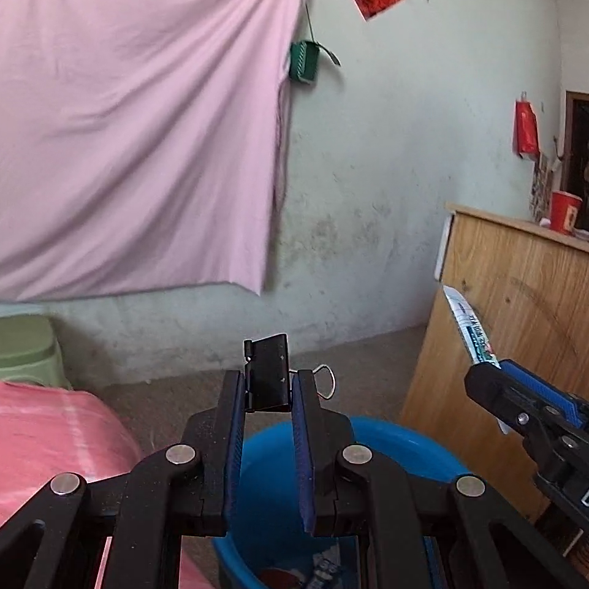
Q1. If you kept only the pixel columns with index below width / 2, would the part of the blue bucket at (415,443) still be visible?
A1. No

Q2. With the gripper at the image centre, which of its sides is less likely to bump the blue bucket at (415,443), left or right?
A2. Left

